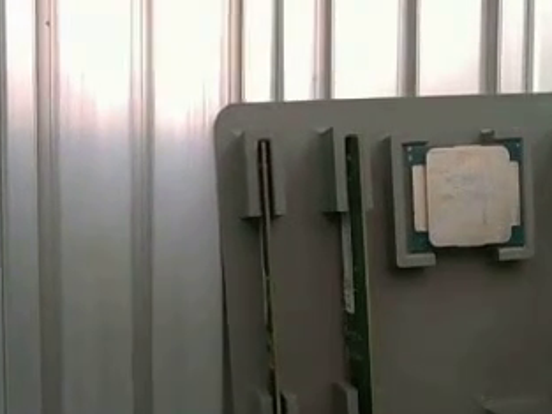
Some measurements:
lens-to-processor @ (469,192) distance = 30.5 cm
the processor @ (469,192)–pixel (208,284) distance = 12.0 cm
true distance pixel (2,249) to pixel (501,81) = 23.7 cm
